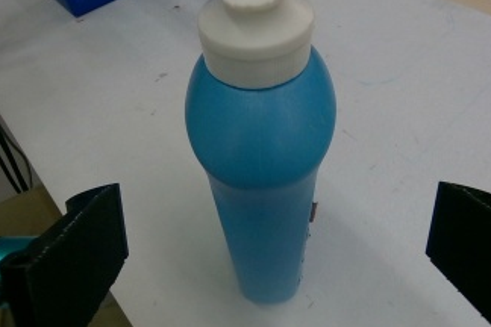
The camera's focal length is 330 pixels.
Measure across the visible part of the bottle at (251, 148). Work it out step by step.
Actual span ≈ 4.7 cm
Endpoints: (193, 148), (326, 148)
Span in the image = 326 - 193 = 133 px
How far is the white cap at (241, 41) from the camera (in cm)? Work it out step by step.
Actual span ≈ 3.1 cm
Endpoints: (202, 41), (309, 41)
Span in the image = 309 - 202 = 107 px
Distance from the camera = focal length · actual span / span in the image = 330 · 3.1 / 107 = 9.6 cm
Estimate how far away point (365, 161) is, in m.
0.29
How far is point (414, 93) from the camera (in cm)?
32.8
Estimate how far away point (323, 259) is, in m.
0.24
